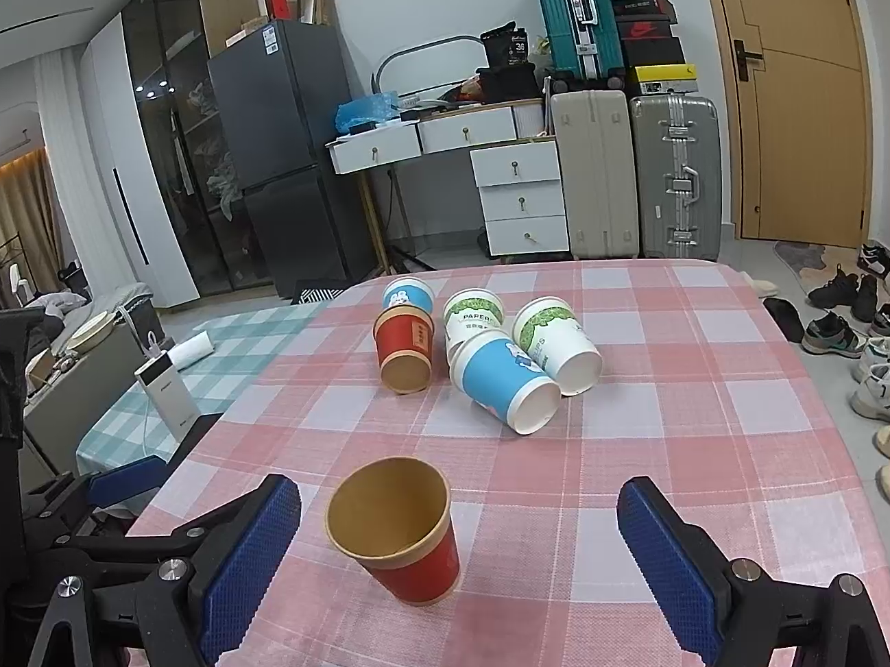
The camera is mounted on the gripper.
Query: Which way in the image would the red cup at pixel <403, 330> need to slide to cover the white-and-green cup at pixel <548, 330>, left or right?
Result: Right.
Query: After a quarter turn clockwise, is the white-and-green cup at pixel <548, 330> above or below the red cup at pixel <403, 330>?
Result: Below.
